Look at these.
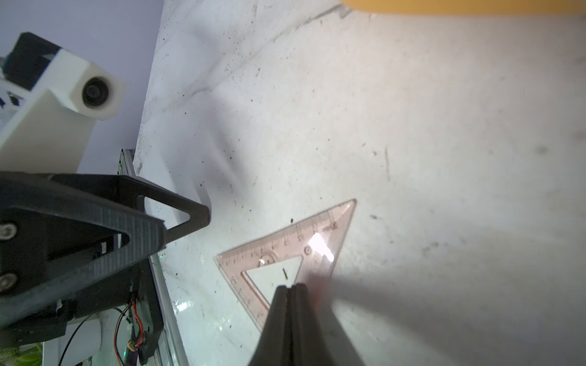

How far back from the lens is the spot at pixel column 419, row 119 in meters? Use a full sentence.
The image puts the spot at pixel column 419, row 119 at a depth of 0.071 metres.
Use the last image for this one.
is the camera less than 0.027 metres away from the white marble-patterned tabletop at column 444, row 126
nope
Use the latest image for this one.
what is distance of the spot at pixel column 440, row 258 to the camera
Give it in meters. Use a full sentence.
The range from the camera to the spot at pixel column 440, row 258 is 0.065 metres.
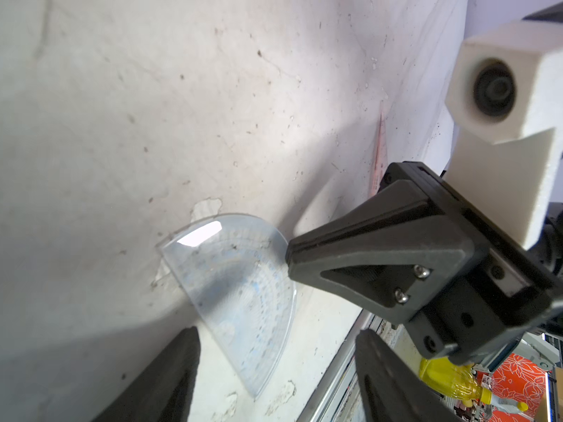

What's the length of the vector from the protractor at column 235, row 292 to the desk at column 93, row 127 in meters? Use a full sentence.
The segment joining the protractor at column 235, row 292 and the desk at column 93, row 127 has a length of 0.079 metres.
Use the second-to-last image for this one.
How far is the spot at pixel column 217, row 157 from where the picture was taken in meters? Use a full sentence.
Judging by eye, the spot at pixel column 217, row 157 is 0.169 metres from the camera.
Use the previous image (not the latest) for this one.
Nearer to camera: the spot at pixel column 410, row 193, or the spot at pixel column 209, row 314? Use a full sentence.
Of the spot at pixel column 410, row 193 and the spot at pixel column 209, row 314, nearest the camera position is the spot at pixel column 410, row 193.
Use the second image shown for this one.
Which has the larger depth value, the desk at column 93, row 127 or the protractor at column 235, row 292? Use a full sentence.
Depth comparison of the desk at column 93, row 127 and the protractor at column 235, row 292: the farther is the protractor.
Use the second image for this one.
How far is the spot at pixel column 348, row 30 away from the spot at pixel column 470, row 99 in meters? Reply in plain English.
Straight-line distance, the spot at pixel column 348, row 30 to the spot at pixel column 470, row 99: 0.083 metres.
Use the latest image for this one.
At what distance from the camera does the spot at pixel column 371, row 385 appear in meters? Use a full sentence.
The spot at pixel column 371, row 385 has a depth from the camera of 0.088 metres.
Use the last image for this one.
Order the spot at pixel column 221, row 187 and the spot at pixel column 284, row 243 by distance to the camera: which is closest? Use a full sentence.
Depth-wise, of the spot at pixel column 221, row 187 and the spot at pixel column 284, row 243, the nearer is the spot at pixel column 221, row 187.
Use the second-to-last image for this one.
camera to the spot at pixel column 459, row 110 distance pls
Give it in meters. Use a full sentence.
The depth at the spot at pixel column 459, row 110 is 0.064 metres.
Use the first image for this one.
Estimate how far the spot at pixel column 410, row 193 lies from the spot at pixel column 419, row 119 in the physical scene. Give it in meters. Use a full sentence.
The spot at pixel column 410, row 193 lies at a distance from the spot at pixel column 419, row 119 of about 0.024 metres.
